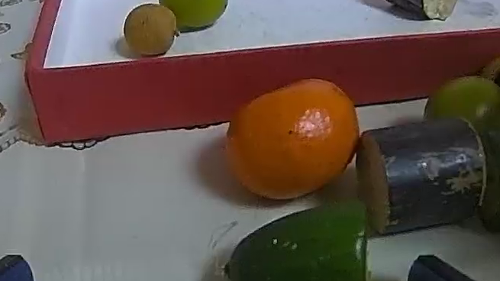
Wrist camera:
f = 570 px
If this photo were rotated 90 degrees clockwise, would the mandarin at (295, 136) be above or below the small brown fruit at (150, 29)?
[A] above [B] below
B
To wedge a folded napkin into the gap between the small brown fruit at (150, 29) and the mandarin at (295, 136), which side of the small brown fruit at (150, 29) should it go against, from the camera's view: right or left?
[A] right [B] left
A
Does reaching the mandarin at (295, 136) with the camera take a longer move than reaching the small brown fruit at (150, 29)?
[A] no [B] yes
A
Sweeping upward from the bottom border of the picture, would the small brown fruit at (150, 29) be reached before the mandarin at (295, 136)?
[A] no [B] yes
A
